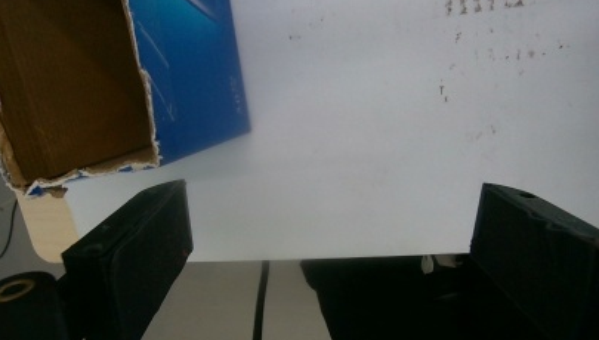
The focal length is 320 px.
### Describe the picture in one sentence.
An open blue cardboard box with torn edges sits on a marked white surface, with two dark gripper fingers at the lower left and right.

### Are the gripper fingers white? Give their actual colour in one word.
Black

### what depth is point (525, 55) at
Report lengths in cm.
27.4

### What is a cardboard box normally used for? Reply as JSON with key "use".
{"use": "holding, storing or shipping items"}

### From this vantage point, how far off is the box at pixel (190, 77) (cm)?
19.8

